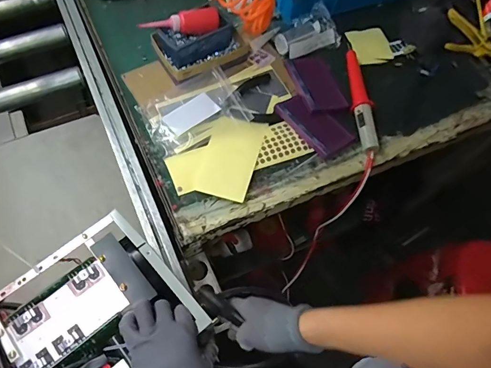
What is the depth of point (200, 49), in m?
0.763
